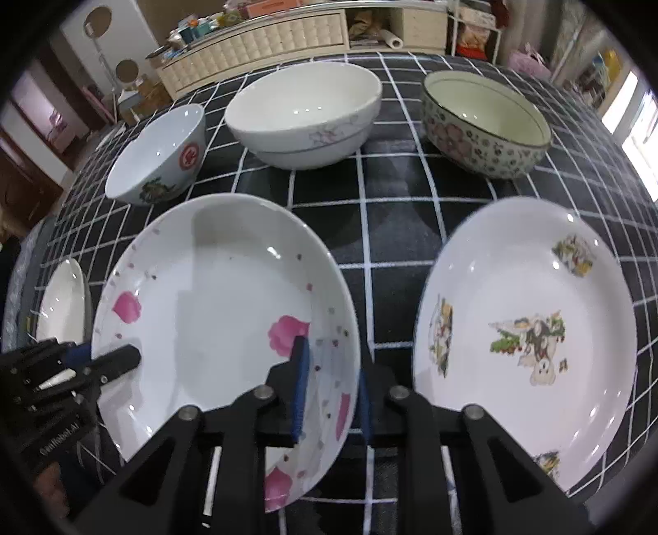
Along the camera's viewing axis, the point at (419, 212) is sixteen centimetres out.
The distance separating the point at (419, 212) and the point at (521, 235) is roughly seven centimetres.
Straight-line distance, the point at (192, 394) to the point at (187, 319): five centimetres.
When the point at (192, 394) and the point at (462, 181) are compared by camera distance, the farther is the point at (462, 181).
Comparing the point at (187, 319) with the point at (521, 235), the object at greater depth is the point at (187, 319).
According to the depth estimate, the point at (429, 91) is fourteen centimetres from the camera.
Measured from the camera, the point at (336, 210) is seventeen centimetres away.
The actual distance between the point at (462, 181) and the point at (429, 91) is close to eight centimetres.
